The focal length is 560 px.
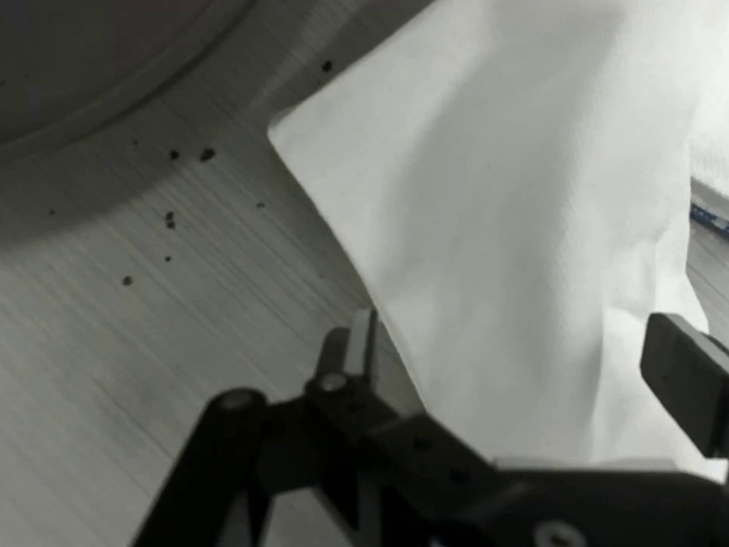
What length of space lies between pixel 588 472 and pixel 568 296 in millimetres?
90

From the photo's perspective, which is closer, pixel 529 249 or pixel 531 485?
pixel 531 485

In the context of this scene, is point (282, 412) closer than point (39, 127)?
Yes

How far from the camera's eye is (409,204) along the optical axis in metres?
0.200

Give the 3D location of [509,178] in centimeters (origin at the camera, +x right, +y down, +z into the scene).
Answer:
(5.0, -3.3, 18.7)

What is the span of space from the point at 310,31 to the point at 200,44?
0.042 m

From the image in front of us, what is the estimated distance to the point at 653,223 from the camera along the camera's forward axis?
179mm

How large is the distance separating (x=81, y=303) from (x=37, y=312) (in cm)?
1.8

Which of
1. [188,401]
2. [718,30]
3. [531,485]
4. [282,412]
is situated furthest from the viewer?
[188,401]

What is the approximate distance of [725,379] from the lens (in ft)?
0.396

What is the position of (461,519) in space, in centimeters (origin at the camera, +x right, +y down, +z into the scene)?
(1.4, 3.5, 7.8)

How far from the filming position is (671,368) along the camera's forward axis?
0.469 feet

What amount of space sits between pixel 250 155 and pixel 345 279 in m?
0.060

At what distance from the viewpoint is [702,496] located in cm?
8.7

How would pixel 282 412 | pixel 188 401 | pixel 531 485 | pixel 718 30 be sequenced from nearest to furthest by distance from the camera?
pixel 531 485, pixel 282 412, pixel 718 30, pixel 188 401

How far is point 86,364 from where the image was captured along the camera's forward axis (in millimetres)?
225

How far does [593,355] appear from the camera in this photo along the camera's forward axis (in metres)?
0.175

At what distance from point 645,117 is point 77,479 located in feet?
0.808

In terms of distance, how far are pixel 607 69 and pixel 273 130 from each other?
0.117 metres

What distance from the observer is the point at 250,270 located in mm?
217

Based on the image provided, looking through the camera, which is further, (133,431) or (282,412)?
(133,431)

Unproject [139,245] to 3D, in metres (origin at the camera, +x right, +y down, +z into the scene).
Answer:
(-0.087, -0.011, 0.223)

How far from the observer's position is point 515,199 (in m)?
0.186
